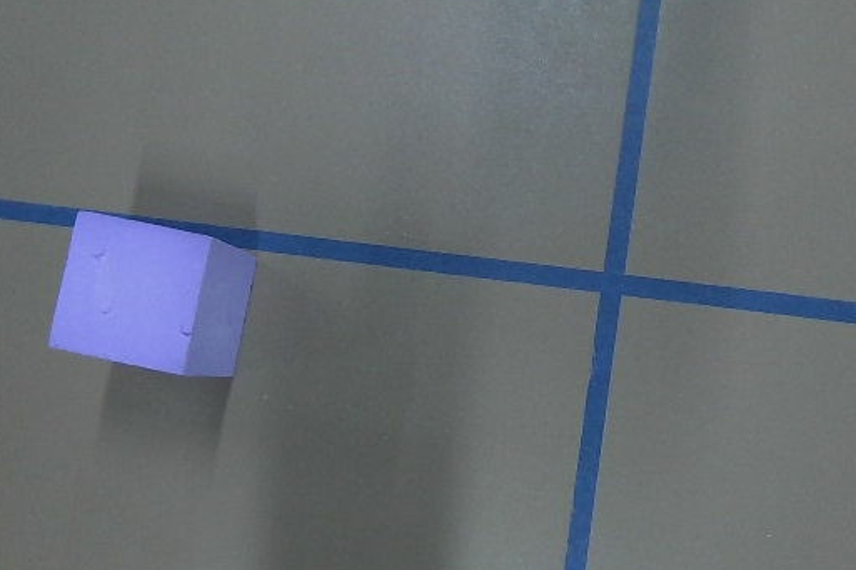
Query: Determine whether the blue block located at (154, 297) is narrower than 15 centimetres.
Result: Yes.
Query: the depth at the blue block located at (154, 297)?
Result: 12.7 inches.
